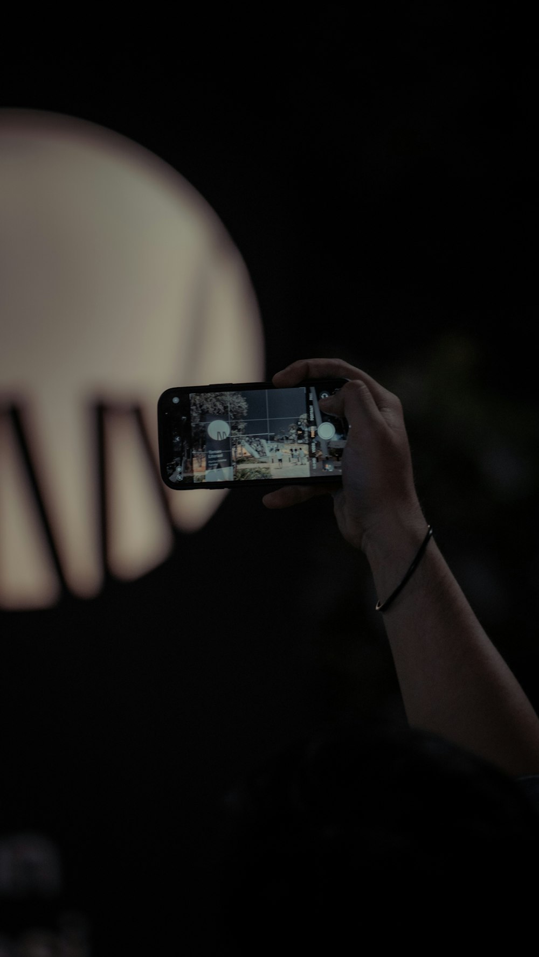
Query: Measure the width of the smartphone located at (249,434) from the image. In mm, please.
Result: 81 mm
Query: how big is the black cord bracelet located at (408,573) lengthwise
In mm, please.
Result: 62 mm
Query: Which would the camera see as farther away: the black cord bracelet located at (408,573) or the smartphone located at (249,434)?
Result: The smartphone
